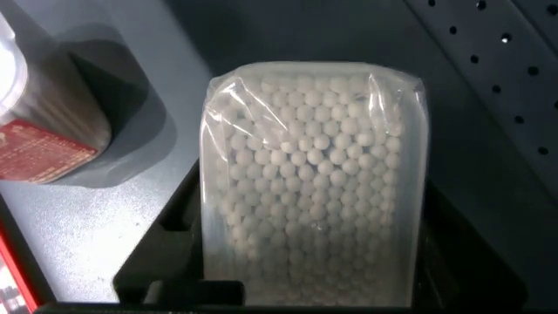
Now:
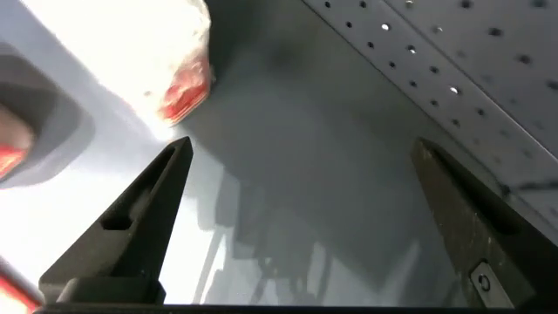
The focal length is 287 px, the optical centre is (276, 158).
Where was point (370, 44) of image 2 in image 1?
[526, 118]
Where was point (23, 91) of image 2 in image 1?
[117, 80]
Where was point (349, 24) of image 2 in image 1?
[504, 88]
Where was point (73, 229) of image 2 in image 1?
[121, 255]
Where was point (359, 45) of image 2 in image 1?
[509, 116]
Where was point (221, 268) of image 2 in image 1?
out of view
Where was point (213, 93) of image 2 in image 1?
hidden
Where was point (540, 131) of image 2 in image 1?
out of view
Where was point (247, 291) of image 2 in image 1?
out of view
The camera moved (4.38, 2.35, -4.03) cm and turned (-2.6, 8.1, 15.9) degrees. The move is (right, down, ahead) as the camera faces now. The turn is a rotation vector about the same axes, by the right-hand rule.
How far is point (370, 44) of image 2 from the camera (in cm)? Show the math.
Match in image 1: (526, 118)
Lens distortion: small
Corrected for the turn = (526, 118) rotated by (2.6, -8.1, -15.9) degrees = (445, 53)
Shift in x = 445 - 370 = 75 px
Pixels from centre = 445 - 276 = 169 px
Depth = (focal length × move right - pixels from centre × move ahead) / shift = (287 × 4.38 - 169 × (-4.03)) / 75 = (1257.06 - (-681.07)) / 75 = 1938.13 / 75 = 25.8 cm
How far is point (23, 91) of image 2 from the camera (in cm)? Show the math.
Match in image 1: (117, 80)
Lens distortion: small
Corrected for the turn = (117, 80) rotated by (2.6, -8.1, -15.9) degrees = (38, 115)
Shift in y = 115 - 91 = 24 px
Pixels from centre = 115 - 158 = -43 px
Depth = (focal length × move down - pixels from centre × move ahead) / shift = (287 × 2.35 - (-43) × (-4.03)) / 24 = (674.45 - 173.29) / 24 = 501.16 / 24 = 20.9 cm
